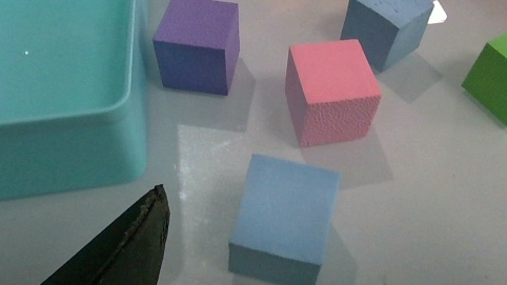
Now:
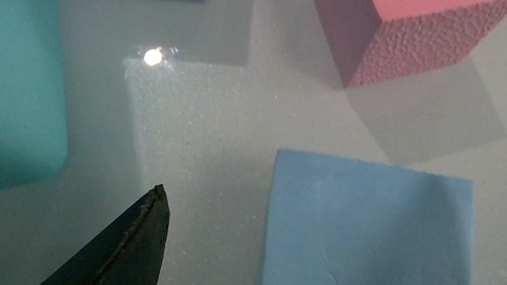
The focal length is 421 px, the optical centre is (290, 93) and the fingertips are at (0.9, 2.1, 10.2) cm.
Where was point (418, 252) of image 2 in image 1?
[310, 198]
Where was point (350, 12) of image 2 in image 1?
[298, 102]
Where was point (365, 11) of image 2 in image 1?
[302, 100]
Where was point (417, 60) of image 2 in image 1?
[337, 130]
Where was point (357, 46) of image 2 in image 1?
[301, 120]
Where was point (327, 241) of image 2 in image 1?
[270, 191]
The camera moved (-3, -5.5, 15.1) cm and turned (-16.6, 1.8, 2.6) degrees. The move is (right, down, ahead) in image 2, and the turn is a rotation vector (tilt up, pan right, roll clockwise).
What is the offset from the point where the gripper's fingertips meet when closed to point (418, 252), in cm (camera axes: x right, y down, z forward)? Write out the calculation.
Same point in image 1: (310, 198)
Lens distortion: small
Without the rotation = (310, 198) rotated by (16.6, -1.8, -2.6) degrees = (298, 73)
Parallax in y = 73 - 252 = -179 px
Pixels from centre = 73 - 93 = -20 px
Depth = (focal length * move down - pixels from centre * move ahead) / parallax = (421 * (-5.5) - (-20) * 15.1) / (-179) = (-2315.5 - (-302)) / (-179) = -2013.5 / (-179) = 11.2 cm
Right of the camera = (x - centre x) * depth / focal length = (418 - 290) * 11.2 / 421 = 3.4 cm
Down from the camera = (y - centre y) * depth / focal length = (252 - 93) * 11.2 / 421 = 4.2 cm
Offset = (right, down, depth) - fingertips = (3.4, 4.2, 11.2) - (0.9, 2.1, 10.2) = (2.5, 2.1, 1.0) cm
Between the fingers? no
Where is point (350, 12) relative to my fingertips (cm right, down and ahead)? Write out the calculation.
Same point in image 1: (298, 102)
Lens distortion: small
Without the rotation = (298, 102) rotated by (16.6, -1.8, -2.6) degrees = (282, -23)
Parallax in x = 282 - 350 = -68 px
Pixels from centre = 282 - 290 = -8 px
Depth = (focal length * move right - pixels from centre * move ahead) / parallax = (421 * (-3) - (-8) * 15.1) / (-68) = (-1263 - (-120.8)) / (-68) = -1142.2 / (-68) = 16.8 cm
Right of the camera = (x - centre x) * depth / focal length = (350 - 290) * 16.8 / 421 = 2.4 cm
Down from the camera = (y - centre y) * depth / focal length = (12 - 93) * 16.8 / 421 = -3.2 cm
Offset = (right, down, depth) - fingertips = (2.4, -3.2, 16.8) - (0.9, 2.1, 10.2) = (1.5, -5.3, 6.6) cm
Between the fingers? no
